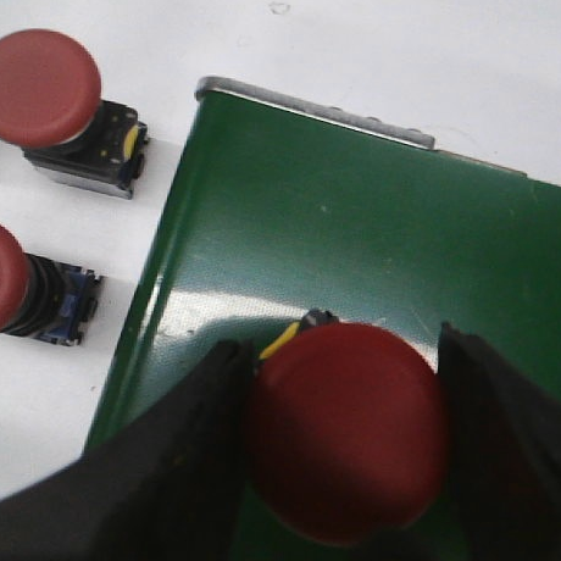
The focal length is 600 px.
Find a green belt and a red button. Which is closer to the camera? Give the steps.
Green belt: pixel (538, 293), depth ≈ 19.2 cm
Red button: pixel (345, 431), depth ≈ 10.8 cm
Depths: 10.8 < 19.2
Closer: red button
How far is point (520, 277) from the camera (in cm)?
19.2
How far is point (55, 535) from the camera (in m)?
0.060
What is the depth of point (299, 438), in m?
0.109
